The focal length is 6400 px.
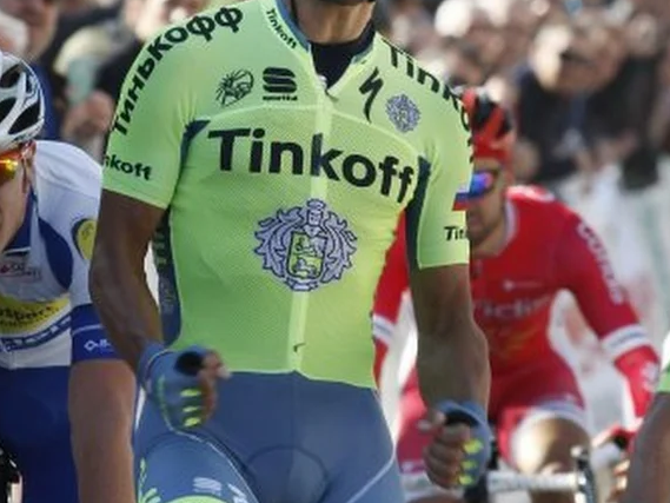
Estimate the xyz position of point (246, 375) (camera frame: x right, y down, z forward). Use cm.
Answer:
(-17, 24, 1249)

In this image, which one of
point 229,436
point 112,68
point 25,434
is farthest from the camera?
point 112,68

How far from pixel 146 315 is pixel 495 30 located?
17.9m

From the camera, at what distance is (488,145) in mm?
19751

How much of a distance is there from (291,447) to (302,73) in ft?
2.50

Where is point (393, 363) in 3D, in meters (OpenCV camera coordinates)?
(0.25, 0.47, 26.99)

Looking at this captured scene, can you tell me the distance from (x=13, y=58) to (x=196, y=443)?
171 centimetres

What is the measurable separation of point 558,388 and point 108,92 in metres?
2.85

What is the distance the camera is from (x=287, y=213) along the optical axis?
492 inches

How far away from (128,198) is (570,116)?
2035 centimetres

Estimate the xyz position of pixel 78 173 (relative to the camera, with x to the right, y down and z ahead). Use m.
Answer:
(-0.59, -0.18, 14.63)

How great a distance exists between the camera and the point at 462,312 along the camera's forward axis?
12.9 m

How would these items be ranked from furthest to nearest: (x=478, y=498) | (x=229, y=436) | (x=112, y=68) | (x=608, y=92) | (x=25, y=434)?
(x=608, y=92)
(x=112, y=68)
(x=478, y=498)
(x=25, y=434)
(x=229, y=436)

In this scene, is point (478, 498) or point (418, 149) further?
point (478, 498)

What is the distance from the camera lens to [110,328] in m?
12.5

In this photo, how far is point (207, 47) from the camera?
1257cm

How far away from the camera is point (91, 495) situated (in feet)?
44.8

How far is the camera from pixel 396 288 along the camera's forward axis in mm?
19535

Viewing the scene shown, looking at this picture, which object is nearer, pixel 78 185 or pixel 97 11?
pixel 78 185

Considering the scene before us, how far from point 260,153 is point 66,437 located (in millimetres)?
2603

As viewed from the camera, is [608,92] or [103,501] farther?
[608,92]

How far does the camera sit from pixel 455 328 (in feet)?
42.4

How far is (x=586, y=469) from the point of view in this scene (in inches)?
702
